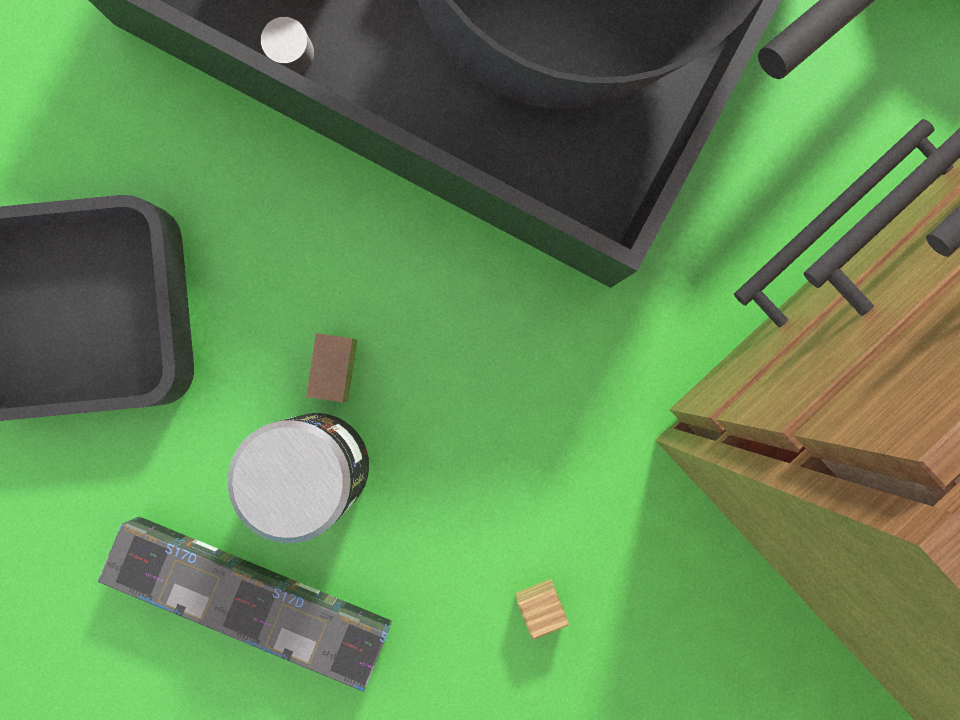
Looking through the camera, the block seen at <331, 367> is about six hundred seventy-three millimetres away.
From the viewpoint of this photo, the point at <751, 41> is five hundred eighty-four millimetres away.
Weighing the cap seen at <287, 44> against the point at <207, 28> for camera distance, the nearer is the point at <207, 28>.
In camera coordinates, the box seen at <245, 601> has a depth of six hundred sixty-four millimetres.
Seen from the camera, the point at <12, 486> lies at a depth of seven hundred one millimetres.
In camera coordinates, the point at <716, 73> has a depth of six hundred forty-two millimetres.
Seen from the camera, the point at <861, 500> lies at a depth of three hundred thirty-six millimetres.
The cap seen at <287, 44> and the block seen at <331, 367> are two hundred twenty-two millimetres apart.
